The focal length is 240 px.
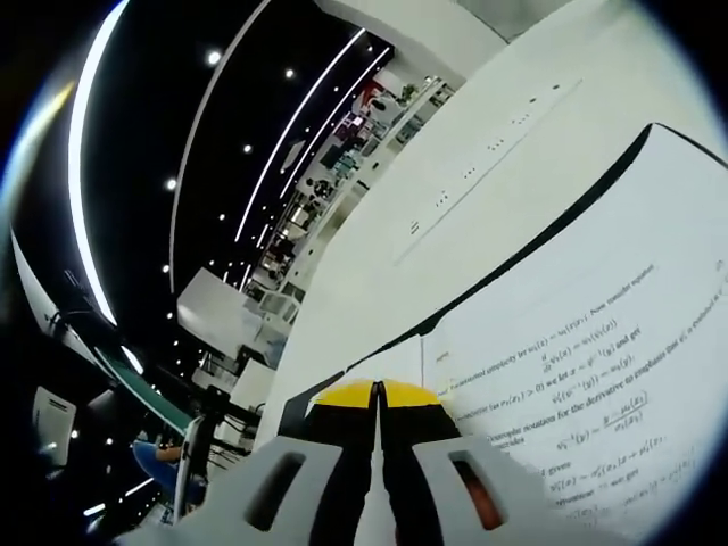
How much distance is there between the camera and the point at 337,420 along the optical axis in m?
0.073

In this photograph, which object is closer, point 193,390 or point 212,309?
point 193,390

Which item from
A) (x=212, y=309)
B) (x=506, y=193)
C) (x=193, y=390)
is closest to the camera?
(x=506, y=193)

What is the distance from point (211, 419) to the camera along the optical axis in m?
0.362

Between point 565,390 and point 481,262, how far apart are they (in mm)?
91

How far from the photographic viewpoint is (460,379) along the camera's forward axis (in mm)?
89

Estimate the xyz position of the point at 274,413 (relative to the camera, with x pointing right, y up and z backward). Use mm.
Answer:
(-163, -224, -330)

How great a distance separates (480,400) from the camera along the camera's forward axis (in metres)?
0.074

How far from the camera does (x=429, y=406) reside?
0.084 meters

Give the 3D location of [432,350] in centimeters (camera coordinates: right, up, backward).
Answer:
(3.0, -3.6, -11.4)

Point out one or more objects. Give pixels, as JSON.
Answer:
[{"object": "printed page", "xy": [592, 388]}]

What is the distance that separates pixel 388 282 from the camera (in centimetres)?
23.0

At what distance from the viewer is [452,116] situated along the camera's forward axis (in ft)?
1.297

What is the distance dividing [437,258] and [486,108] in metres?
0.265

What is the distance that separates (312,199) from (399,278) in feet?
18.462

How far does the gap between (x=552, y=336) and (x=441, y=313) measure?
0.248 ft

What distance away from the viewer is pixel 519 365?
69mm

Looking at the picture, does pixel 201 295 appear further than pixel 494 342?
Yes
